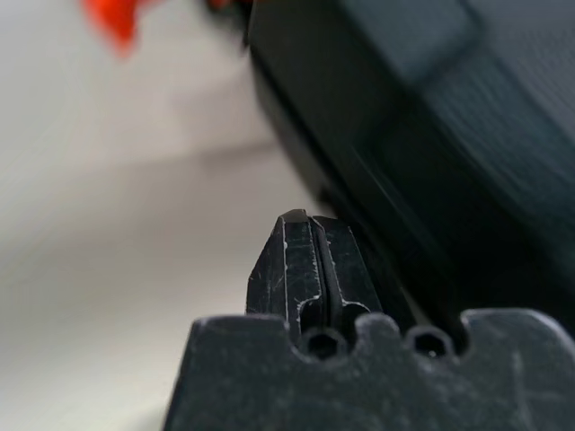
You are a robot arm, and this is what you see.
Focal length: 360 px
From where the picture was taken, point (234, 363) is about 1.9 inches away.
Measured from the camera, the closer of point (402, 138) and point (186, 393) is point (186, 393).
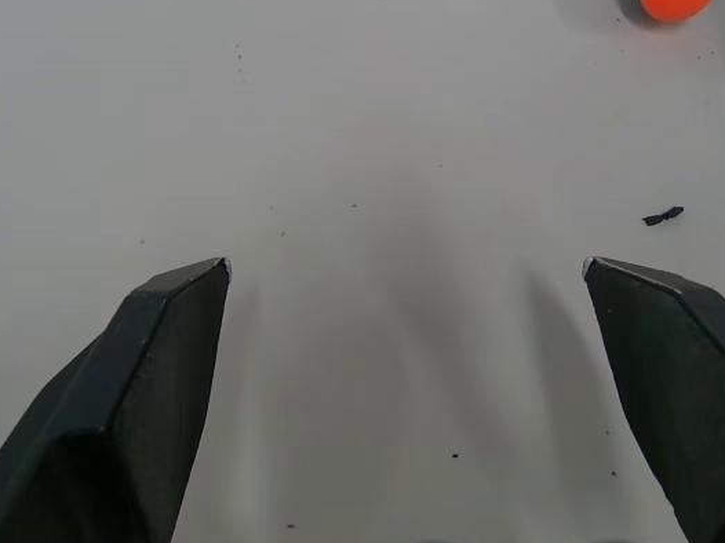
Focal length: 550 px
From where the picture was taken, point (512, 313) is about 5.2 inches away.
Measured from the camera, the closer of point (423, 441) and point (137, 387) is point (137, 387).
